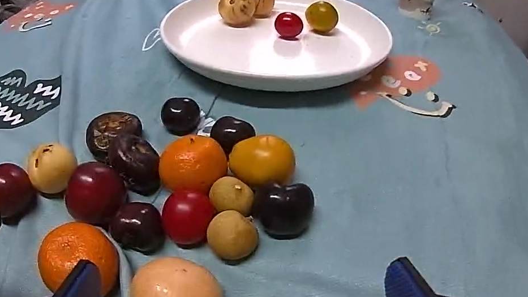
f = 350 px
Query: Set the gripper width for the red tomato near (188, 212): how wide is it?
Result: The width of the red tomato near (188, 212) is 0.028 m.
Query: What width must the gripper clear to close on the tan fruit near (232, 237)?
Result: A grasp on the tan fruit near (232, 237) requires a jaw opening of about 0.029 m.
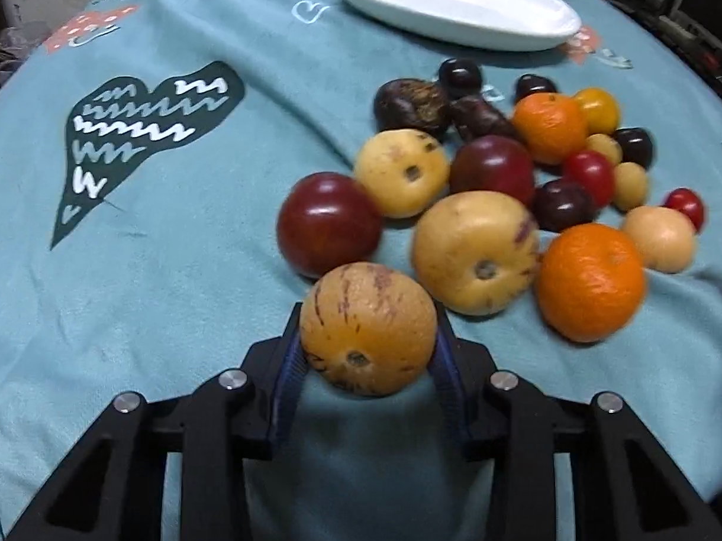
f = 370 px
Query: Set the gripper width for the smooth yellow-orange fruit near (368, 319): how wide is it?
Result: The width of the smooth yellow-orange fruit near (368, 319) is 0.039 m.
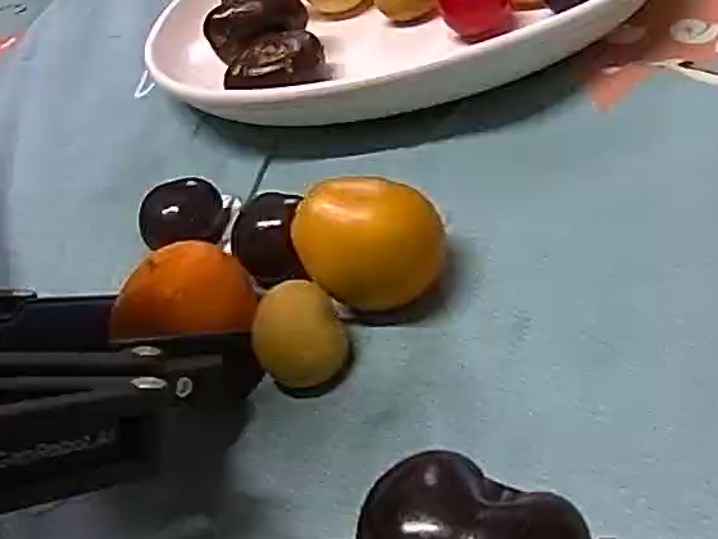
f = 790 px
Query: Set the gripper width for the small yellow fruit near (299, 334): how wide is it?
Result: The width of the small yellow fruit near (299, 334) is 0.025 m.
